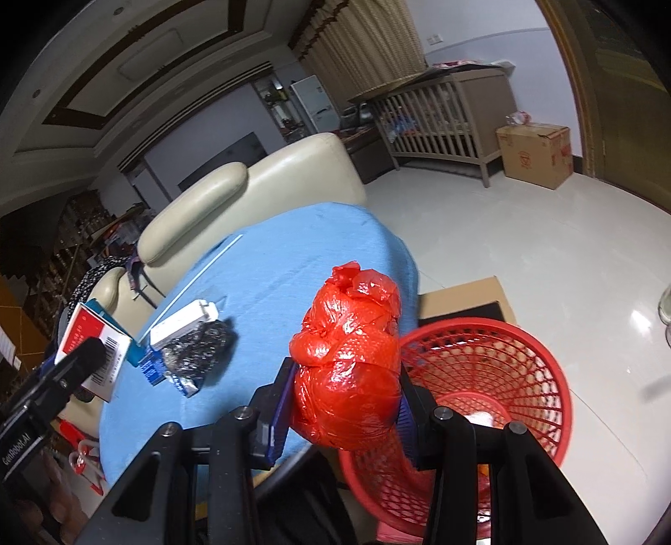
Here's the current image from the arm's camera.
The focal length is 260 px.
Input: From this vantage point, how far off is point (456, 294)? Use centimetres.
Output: 46.5 cm
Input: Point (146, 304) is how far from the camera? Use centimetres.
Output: 84.8 cm
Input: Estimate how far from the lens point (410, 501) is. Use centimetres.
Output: 21.0 cm
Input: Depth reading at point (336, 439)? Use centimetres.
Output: 8.5 cm
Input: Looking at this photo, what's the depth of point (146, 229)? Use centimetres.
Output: 76.4 cm
